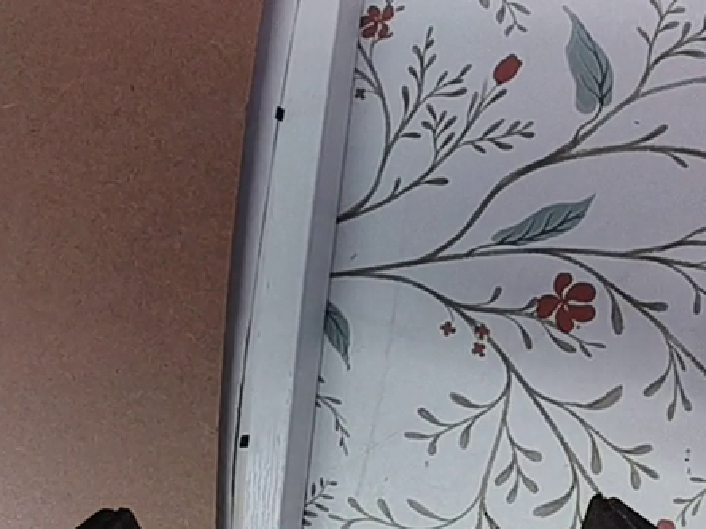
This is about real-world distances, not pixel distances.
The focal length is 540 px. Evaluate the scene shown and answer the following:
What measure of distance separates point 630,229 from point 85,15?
186 millimetres

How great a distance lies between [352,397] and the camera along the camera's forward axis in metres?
0.166

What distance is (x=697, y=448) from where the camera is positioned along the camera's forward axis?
0.119 meters

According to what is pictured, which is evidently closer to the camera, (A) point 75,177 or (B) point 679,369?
(B) point 679,369

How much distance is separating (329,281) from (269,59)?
0.266ft

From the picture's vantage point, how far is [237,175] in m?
0.165

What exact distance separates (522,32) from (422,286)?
0.081 m

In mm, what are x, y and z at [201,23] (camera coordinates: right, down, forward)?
(-50, -80, 163)

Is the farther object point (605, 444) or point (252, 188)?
point (252, 188)

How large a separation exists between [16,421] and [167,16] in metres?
0.151

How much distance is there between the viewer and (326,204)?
0.170 m

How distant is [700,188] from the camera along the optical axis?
0.397 feet

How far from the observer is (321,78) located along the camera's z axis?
0.553 ft

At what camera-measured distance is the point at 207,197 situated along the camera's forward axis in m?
0.164

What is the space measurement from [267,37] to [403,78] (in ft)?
0.184

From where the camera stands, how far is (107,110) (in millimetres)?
162

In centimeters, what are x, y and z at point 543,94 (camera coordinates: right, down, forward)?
(5.3, -4.8, 14.1)

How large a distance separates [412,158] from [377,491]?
104 mm

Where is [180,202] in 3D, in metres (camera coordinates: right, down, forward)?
(-0.054, -0.019, 0.164)

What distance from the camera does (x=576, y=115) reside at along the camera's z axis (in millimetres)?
137
